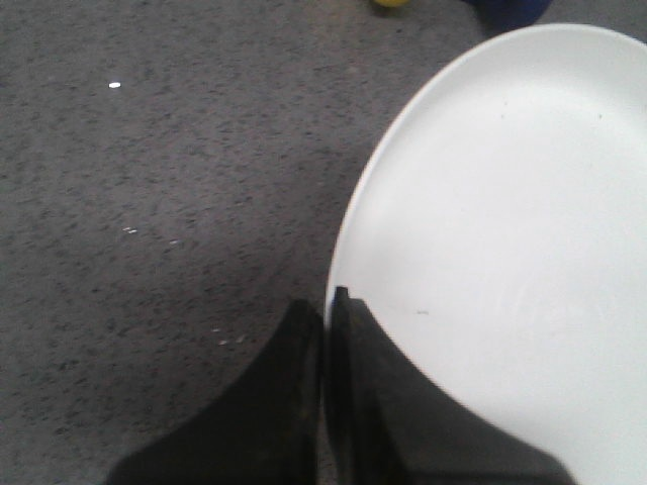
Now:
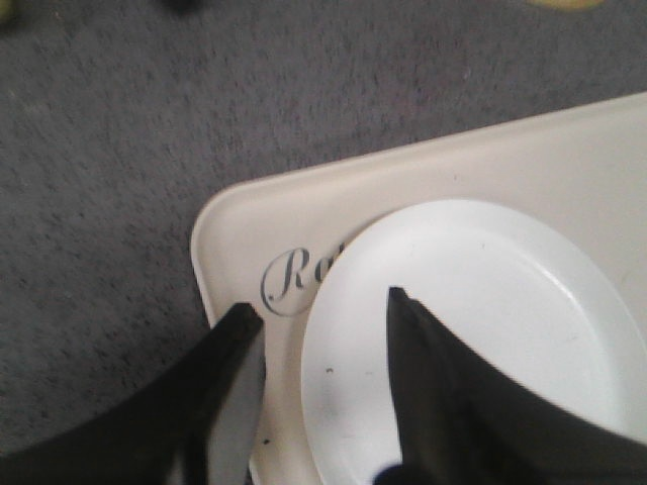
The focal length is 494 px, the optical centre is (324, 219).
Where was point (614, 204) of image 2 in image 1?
out of view
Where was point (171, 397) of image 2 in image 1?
on the gripper
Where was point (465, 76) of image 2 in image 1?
out of view
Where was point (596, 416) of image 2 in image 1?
out of view
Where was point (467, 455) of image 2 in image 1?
on the gripper
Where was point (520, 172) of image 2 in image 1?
out of view
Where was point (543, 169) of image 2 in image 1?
out of view
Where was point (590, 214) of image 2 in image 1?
out of view
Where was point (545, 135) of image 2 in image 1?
out of view
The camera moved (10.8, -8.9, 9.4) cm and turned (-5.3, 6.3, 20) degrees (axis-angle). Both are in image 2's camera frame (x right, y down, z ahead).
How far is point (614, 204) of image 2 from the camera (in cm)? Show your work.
Match in image 1: out of view, so can't triangulate
Depth by eye: about 31.3 cm
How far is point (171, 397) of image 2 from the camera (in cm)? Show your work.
Match in image 1: it moves with the camera, so can't triangulate
Depth by eye: about 7.7 cm
